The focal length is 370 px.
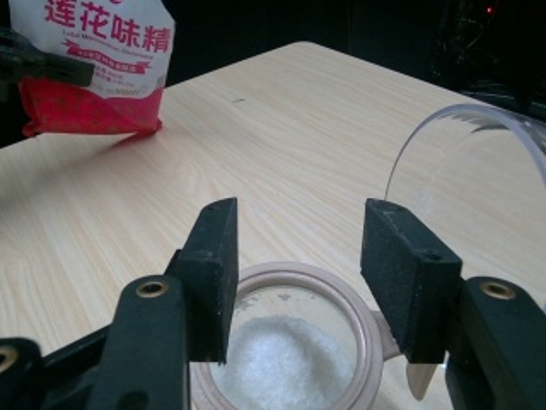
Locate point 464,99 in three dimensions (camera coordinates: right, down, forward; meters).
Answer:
(0.246, -0.135, 0.476)

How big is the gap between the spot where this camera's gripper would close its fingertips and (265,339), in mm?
85

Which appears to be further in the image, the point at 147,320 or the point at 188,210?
the point at 188,210

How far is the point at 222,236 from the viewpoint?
0.08 meters

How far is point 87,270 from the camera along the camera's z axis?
29.8 cm

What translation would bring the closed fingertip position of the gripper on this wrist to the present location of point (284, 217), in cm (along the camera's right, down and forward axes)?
(0.2, 0.5, 21.8)

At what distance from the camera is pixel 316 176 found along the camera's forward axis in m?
0.37

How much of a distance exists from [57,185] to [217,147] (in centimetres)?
17.2

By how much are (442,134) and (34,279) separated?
12.29 inches

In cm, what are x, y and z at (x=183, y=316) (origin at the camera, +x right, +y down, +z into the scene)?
(-1.5, 1.9, 6.2)

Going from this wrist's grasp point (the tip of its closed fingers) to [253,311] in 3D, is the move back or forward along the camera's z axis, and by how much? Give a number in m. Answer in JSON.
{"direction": "forward", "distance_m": 0.065}

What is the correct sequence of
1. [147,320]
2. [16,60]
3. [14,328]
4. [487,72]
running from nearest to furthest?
[147,320] → [14,328] → [16,60] → [487,72]

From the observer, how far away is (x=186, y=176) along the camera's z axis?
0.38 m

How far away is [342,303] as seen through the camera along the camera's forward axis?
16.2 cm

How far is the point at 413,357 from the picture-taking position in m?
0.08

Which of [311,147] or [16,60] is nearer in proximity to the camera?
[16,60]

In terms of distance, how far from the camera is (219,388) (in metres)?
0.15

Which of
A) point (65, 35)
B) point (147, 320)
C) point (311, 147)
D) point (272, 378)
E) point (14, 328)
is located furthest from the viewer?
point (311, 147)

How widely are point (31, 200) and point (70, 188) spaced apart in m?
0.04

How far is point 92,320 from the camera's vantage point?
26.5cm

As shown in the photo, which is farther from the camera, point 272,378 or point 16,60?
point 16,60

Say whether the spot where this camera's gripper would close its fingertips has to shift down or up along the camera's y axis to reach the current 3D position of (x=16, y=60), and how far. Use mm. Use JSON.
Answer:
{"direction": "up", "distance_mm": 122}

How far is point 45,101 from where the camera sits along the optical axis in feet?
1.13

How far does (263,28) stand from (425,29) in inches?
24.23

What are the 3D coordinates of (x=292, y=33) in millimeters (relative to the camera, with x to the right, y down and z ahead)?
(79, -691, 1490)

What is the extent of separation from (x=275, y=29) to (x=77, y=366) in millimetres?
1581

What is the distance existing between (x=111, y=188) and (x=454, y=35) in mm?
1792
